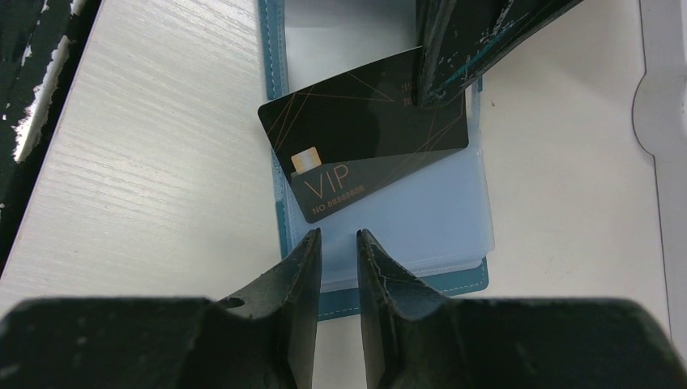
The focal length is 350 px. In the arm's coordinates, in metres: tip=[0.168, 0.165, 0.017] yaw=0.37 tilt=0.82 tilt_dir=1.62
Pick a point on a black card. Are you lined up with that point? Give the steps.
Black card: at (356, 138)
Spot straight below the gripper: (333, 231)
Gap right in the picture ≈ 0.007 m
Gap up in the picture ≈ 0.041 m
Picture right, in the arm's axes = (cos(yaw), sin(yaw)) = (cos(0.37), sin(0.37)) = (0.932, 0.362)
Picture up, in the arm's axes = (-sin(yaw), cos(yaw)) = (-0.362, 0.932)
Move = gap right × picture right + gap up × picture up = 0.007 × (0.932, 0.362) + 0.041 × (-0.362, 0.932) = (-0.008, 0.041) m
New position = tip + move = (0.168, 0.165) + (-0.008, 0.041) = (0.160, 0.206) m
Distance to move = √((-0.008)² + 0.041²) = 0.042 m
Lined up (within 0.02 m)? 0.042 ≥ 0.02, so no
